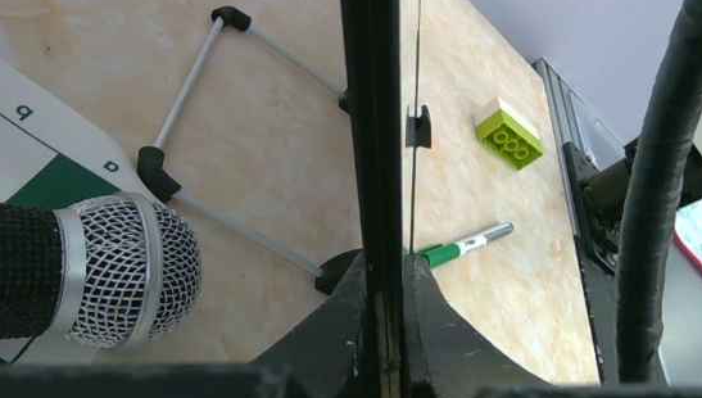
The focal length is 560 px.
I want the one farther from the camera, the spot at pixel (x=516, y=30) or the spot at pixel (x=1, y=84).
It's the spot at pixel (x=516, y=30).
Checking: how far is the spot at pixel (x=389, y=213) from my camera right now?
Roughly 7.9 centimeters.
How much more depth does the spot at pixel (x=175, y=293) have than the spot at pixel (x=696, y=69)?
I'd say 10.5 centimeters.
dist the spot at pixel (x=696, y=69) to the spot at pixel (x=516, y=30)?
Best guess: 82.1 centimeters.
